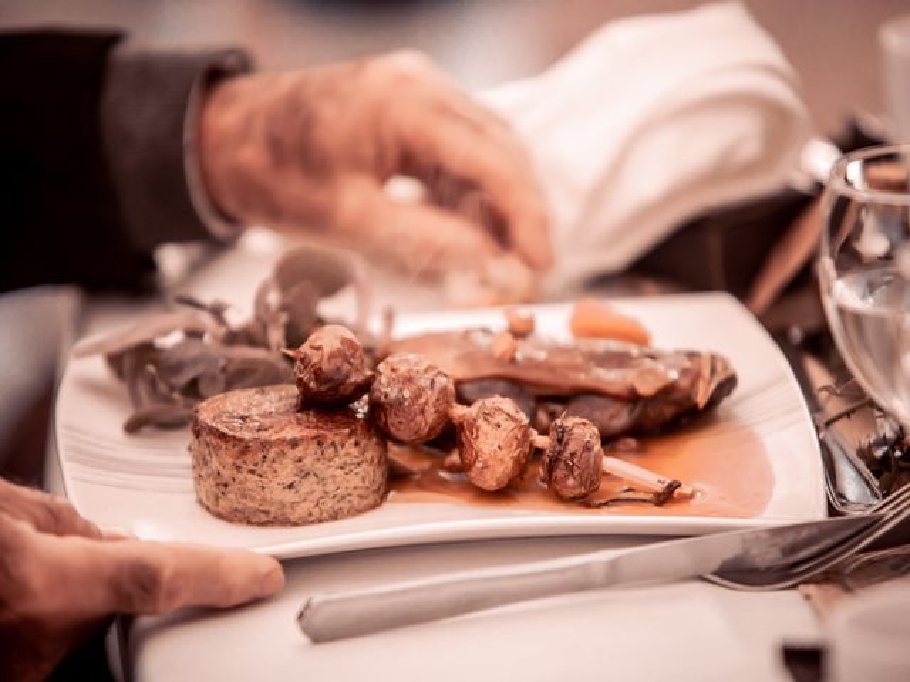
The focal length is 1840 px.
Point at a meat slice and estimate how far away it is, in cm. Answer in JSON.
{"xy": [580, 378], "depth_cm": 66.5}
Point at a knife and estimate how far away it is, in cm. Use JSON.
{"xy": [566, 576], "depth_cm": 56.5}
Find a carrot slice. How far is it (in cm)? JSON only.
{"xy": [606, 323], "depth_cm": 73.2}
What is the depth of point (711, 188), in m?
0.925
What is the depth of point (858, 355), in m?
0.587
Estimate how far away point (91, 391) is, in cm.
71.9
